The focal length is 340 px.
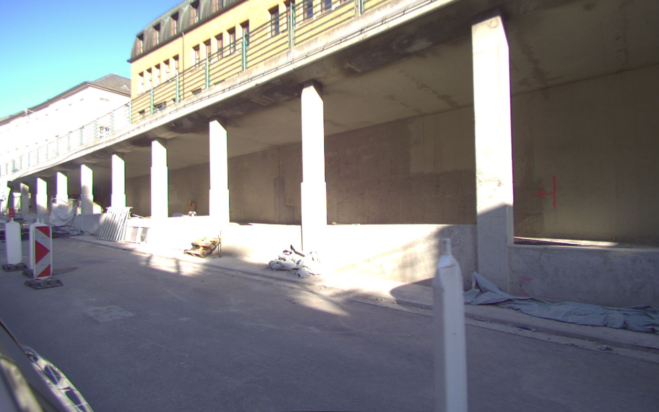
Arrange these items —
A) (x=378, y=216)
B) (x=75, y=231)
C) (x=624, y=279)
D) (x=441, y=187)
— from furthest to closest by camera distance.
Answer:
(x=75, y=231) > (x=378, y=216) > (x=441, y=187) > (x=624, y=279)

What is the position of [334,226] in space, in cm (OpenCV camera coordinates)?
(23, 47, 772)

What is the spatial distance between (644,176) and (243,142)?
13.2 m

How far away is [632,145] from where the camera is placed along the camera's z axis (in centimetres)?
800

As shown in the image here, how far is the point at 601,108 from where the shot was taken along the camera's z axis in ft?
27.5

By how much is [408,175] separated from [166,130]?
8.98m

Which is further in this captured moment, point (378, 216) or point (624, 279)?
point (378, 216)

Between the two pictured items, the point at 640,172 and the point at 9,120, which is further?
the point at 9,120

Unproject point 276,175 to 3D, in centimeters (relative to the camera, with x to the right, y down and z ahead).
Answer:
(-227, -132, 1609)

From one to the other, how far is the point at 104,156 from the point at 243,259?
461 inches

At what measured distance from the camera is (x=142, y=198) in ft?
80.9

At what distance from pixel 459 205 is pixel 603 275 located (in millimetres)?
6062

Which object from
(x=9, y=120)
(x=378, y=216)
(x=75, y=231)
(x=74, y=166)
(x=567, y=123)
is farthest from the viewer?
(x=9, y=120)

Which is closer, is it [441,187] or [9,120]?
[441,187]

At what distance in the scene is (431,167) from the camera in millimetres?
11211

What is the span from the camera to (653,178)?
25.5ft

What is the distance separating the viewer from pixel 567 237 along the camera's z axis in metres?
8.81

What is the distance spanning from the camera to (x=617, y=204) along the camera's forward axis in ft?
26.8

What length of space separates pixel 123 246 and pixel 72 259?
122 inches

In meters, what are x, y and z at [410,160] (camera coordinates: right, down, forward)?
(2.95, -1.47, 11.71)

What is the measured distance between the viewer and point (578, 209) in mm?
8678

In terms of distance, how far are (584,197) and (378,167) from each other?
613cm

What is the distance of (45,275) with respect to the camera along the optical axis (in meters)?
6.91
